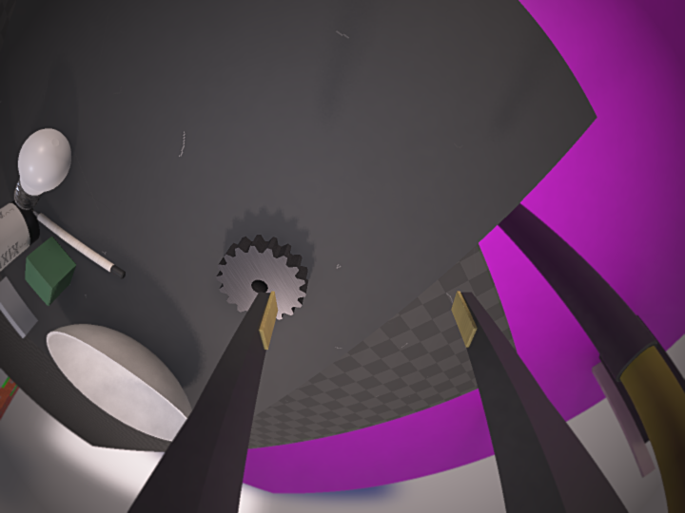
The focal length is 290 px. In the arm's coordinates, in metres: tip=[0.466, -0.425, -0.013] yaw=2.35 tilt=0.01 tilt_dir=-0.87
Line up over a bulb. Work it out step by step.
Bulb: at (43, 165)
Spot straight below the gripper: (362, 241)
Gap right in the image ≈ -0.198 m
Gap up in the image ≈ 0.074 m
Image right, in the arm's axes = (cos(yaw), sin(yaw)) = (cos(2.35), sin(2.35)) = (-0.703, 0.711)
Image up, in the arm's axes = (-sin(yaw), cos(yaw)) = (-0.711, -0.703)
Move = gap right * image right + gap up * image up = -0.198 * (-0.703, 0.711) + 0.074 * (-0.711, -0.703) = (0.087, -0.193) m
Target = tip + move = (0.466, -0.425) + (0.087, -0.193) = (0.553, -0.618) m
Length of the move = sqrt(0.087^2 + (-0.193)^2) = 0.212 m
Lined up to begin with (within 0.02 m)? 0.212 >= 0.02, so no
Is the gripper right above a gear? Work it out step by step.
Gear: at (264, 269)
Spot straight below the gripper: (362, 241)
Gap right in the image ≈ -0.056 m
Gap up in the image ≈ -0.012 m
Image right, in the arm's axes = (cos(yaw), sin(yaw)) = (cos(2.35), sin(2.35)) = (-0.703, 0.711)
Image up, in the arm's axes = (-sin(yaw), cos(yaw)) = (-0.711, -0.703)
Move = gap right * image right + gap up * image up = -0.056 * (-0.703, 0.711) + (-0.012) * (-0.711, -0.703) = (0.048, -0.031) m
Target = tip + move = (0.466, -0.425) + (0.048, -0.031) = (0.514, -0.456) m
Length of the move = sqrt(0.048^2 + (-0.031)^2) = 0.057 m
Lined up (within 0.02 m)? 0.057 >= 0.02, so no
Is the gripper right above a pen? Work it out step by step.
Pen: at (80, 246)
Spot straight below the gripper: (362, 241)
Gap right in the image ≈ -0.228 m
Gap up in the image ≈ -0.001 m
Image right, in the arm's axes = (cos(yaw), sin(yaw)) = (cos(2.35), sin(2.35)) = (-0.703, 0.711)
Image up, in the arm's axes = (-sin(yaw), cos(yaw)) = (-0.711, -0.703)
Move = gap right * image right + gap up * image up = -0.228 * (-0.703, 0.711) + (-0.001) * (-0.711, -0.703) = (0.161, -0.161) m
Target = tip + move = (0.466, -0.425) + (0.161, -0.161) = (0.627, -0.586) m
Length of the move = sqrt(0.161^2 + (-0.161)^2) = 0.228 m
Lined up (within 0.02 m)? 0.228 >= 0.02, so no
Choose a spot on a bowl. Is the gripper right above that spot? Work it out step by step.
Bowl: at (118, 382)
Spot straight below the gripper: (362, 241)
Gap right in the image ≈ -0.297 m
Gap up in the image ≈ -0.196 m
Image right, in the arm's axes = (cos(yaw), sin(yaw)) = (cos(2.35), sin(2.35)) = (-0.703, 0.711)
Image up, in the arm's axes = (-sin(yaw), cos(yaw)) = (-0.711, -0.703)
Move = gap right * image right + gap up * image up = -0.297 * (-0.703, 0.711) + (-0.196) * (-0.711, -0.703) = (0.348, -0.073) m
Target = tip + move = (0.466, -0.425) + (0.348, -0.073) = (0.814, -0.498) m
Length of the move = sqrt(0.348^2 + (-0.073)^2) = 0.356 m
Lined up (within 0.02 m)? 0.356 >= 0.02, so no
